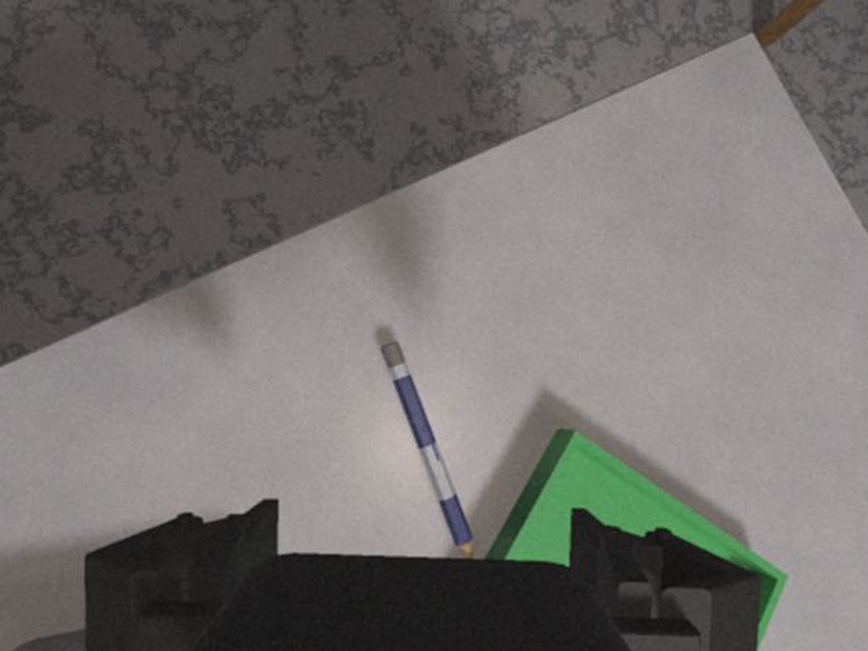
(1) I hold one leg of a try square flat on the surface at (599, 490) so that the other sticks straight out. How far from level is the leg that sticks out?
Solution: 90°
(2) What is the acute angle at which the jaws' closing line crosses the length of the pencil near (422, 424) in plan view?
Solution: 67°
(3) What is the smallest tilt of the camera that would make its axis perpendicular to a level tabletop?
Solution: 14°
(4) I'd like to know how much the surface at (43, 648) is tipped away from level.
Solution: 90°
